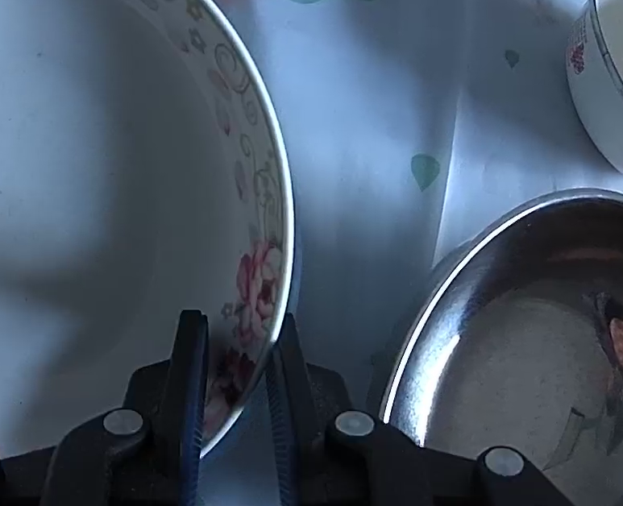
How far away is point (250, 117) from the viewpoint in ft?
0.373

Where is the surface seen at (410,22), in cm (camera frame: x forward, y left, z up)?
(19.2, -4.5, 9.6)

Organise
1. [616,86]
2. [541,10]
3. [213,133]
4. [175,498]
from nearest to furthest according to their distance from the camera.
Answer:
1. [175,498]
2. [213,133]
3. [616,86]
4. [541,10]

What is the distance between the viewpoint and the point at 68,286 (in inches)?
5.39

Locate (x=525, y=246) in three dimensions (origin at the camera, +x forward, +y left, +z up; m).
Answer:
(0.125, -0.058, 0.001)

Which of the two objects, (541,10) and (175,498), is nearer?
(175,498)

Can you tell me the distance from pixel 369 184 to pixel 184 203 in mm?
71

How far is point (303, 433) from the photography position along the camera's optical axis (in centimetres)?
8.0

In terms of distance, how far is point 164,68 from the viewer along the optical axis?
12.7 cm

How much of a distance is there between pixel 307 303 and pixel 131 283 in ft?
0.193

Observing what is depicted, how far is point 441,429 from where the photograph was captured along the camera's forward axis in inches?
5.55

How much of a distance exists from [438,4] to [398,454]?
0.624 feet

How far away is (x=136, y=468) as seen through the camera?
7.0 cm

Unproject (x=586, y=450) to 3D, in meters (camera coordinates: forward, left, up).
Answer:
(0.136, -0.092, -0.066)

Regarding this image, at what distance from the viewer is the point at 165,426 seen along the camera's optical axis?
0.255 ft

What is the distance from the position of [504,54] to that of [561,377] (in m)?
0.136

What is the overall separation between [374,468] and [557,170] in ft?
0.535

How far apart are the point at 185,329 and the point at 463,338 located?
0.261 feet

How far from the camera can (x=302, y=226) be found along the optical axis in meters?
0.171

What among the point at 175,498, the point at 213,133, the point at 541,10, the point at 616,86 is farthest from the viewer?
the point at 541,10

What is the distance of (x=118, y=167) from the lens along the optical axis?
13.6 cm

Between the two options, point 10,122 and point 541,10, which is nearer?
point 10,122

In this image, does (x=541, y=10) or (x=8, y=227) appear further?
(x=541, y=10)
